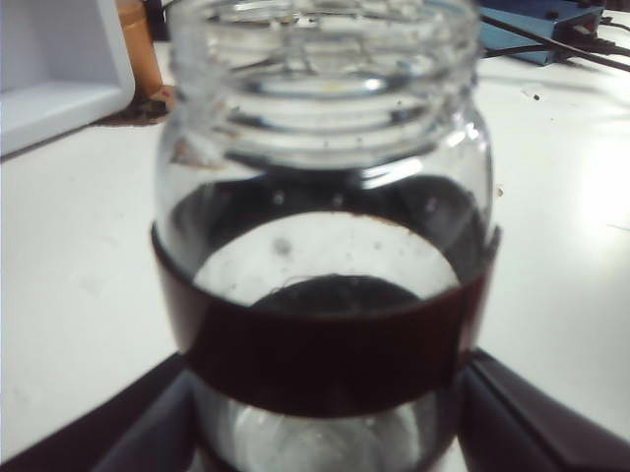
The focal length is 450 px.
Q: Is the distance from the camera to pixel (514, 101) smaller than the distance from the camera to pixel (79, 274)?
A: No.
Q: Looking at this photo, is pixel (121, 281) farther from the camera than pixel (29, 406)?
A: Yes.
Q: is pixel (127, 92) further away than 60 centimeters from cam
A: No.
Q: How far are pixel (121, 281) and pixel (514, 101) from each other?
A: 27.9 centimeters.
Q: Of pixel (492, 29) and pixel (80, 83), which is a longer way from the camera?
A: Pixel (492, 29).
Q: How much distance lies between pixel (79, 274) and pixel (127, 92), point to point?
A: 18.1 centimeters.
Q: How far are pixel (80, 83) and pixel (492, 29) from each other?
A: 34.8 centimeters.
